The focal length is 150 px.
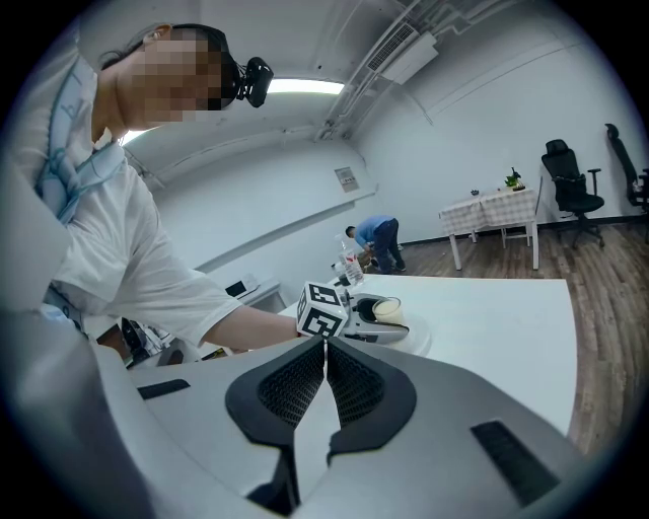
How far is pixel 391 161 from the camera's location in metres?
2.597

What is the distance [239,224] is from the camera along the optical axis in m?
2.272

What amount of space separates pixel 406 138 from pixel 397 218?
1639mm

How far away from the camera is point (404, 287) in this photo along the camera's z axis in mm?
464

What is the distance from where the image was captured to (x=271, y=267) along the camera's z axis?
2.523 m

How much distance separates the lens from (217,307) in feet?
0.811

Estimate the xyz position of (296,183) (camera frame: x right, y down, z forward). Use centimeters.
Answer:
(-51.2, -141.4, 262.5)

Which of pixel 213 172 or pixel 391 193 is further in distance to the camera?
pixel 391 193

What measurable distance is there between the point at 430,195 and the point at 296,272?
110.07 inches

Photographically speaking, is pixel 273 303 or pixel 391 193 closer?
pixel 273 303

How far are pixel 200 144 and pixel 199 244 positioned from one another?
5.170ft

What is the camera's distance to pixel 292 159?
2578mm

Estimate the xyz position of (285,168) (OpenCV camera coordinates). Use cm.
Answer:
(-71.7, -169.6, 253.4)

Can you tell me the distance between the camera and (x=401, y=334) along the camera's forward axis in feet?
0.753

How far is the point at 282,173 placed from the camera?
2.515 m

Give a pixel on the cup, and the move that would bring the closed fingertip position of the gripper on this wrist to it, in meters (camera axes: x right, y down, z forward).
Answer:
[387,310], offset (0.121, 0.037, 0.152)

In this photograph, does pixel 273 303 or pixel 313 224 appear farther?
pixel 313 224

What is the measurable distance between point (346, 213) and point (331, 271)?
1.229 metres
